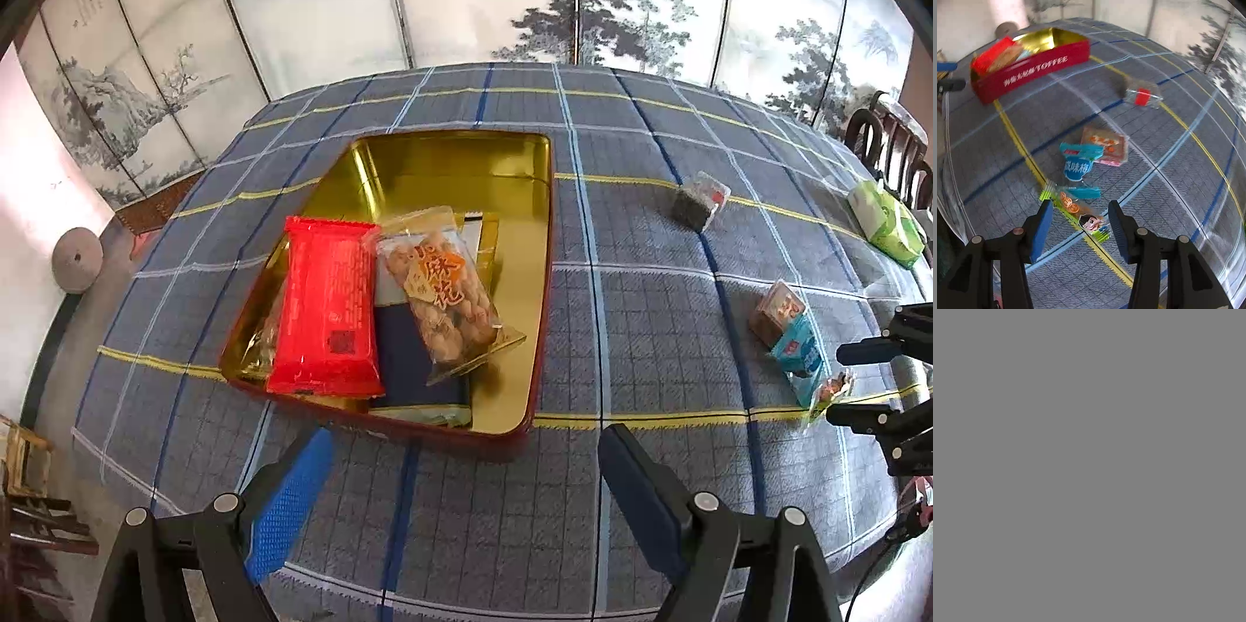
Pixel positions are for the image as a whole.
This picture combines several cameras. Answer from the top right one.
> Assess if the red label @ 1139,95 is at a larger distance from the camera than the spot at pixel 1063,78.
Nope.
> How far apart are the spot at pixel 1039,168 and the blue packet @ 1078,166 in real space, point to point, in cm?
~5.2 centimetres.
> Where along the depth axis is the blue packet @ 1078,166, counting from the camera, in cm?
~12.8 centimetres.
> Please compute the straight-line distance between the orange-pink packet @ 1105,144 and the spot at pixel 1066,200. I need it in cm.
~6.7 centimetres.
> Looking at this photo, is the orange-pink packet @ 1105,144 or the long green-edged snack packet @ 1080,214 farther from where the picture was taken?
The orange-pink packet.
